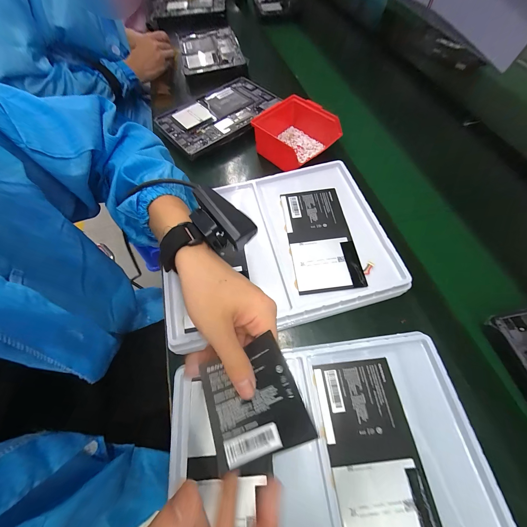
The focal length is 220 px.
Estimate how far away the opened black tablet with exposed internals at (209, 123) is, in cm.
51.1
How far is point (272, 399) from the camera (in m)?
0.174
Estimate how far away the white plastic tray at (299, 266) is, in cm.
34.6
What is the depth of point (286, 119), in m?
0.412
